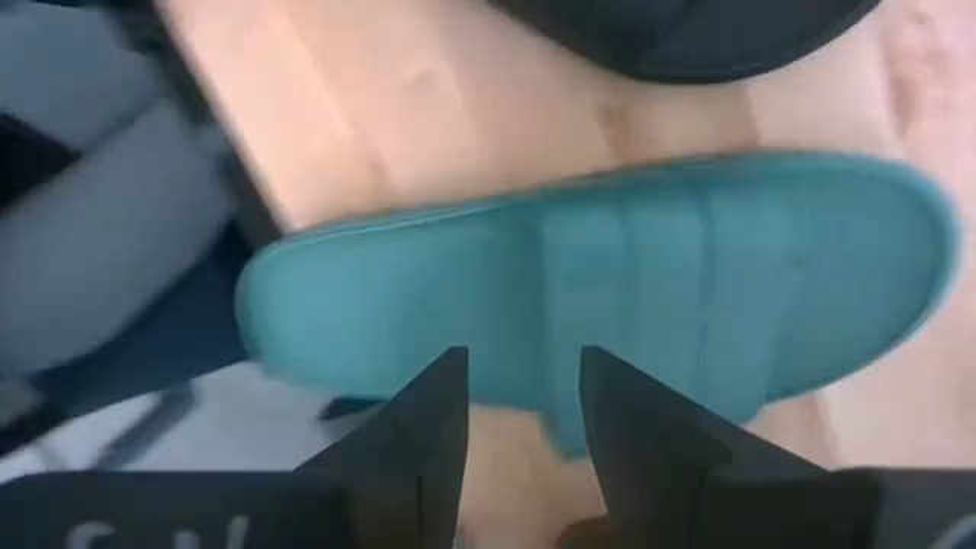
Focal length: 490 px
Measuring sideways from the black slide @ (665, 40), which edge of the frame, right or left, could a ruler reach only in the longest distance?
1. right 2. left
2
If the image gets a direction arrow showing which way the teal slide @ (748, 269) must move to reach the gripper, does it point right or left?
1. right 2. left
2
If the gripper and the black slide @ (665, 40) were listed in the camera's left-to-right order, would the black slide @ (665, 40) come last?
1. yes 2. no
1
